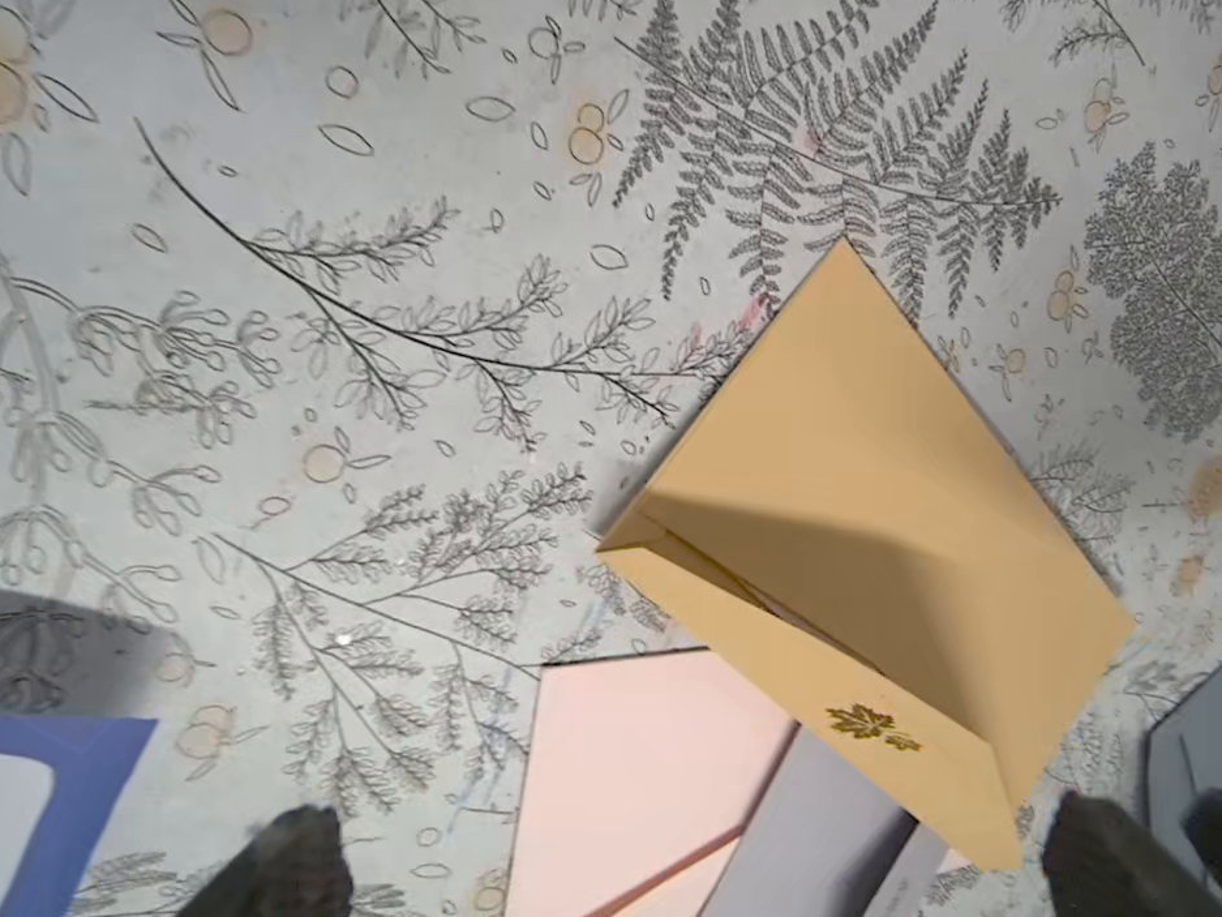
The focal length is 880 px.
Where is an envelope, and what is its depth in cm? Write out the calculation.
Location: (844, 535)
Edges: (793, 717), (1008, 455)
Apparent size = sqrt((1008 - 793)^2 + (717 - 455)^2) = 339 px
True size: about 11.1 cm
Depth = focal length * true size / apparent size = 880 * 11.1 / 339 = 28.8 cm
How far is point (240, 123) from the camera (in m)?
0.181
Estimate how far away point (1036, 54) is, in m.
0.273
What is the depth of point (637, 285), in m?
0.232
